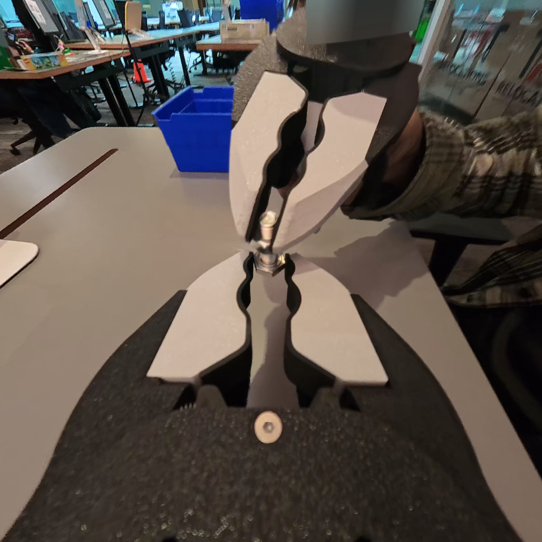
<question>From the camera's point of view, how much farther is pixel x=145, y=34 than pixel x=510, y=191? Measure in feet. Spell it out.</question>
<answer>Eight feet</answer>
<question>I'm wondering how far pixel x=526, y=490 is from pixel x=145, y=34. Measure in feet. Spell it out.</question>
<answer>Fourteen feet</answer>
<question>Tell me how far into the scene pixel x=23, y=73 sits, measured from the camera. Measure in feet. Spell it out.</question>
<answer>Five feet</answer>
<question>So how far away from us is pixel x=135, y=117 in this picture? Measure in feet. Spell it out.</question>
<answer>Eleven feet</answer>
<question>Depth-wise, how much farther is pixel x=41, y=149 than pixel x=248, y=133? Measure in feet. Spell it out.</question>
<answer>Seven feet</answer>
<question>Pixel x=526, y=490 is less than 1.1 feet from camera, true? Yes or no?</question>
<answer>Yes</answer>
